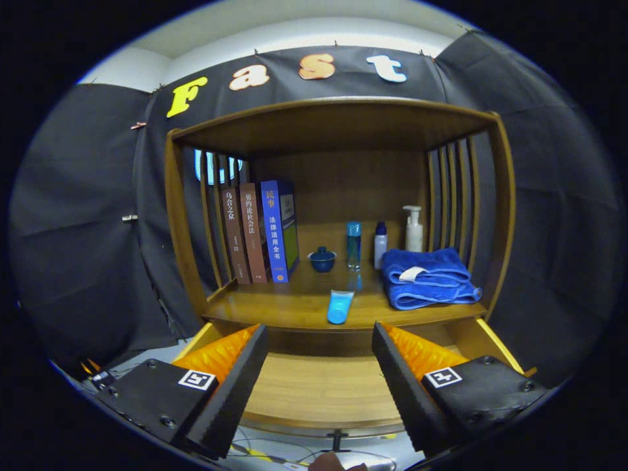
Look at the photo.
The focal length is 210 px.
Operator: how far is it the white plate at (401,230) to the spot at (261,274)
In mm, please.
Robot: This photo doesn't show any white plate.
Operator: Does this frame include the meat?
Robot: No
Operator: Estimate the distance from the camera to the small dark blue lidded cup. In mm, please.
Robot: Approximately 524 mm
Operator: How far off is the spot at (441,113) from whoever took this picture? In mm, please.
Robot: Approximately 263 mm
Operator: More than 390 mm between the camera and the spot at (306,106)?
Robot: No
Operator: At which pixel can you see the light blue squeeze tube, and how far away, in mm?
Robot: (340,306), 347 mm
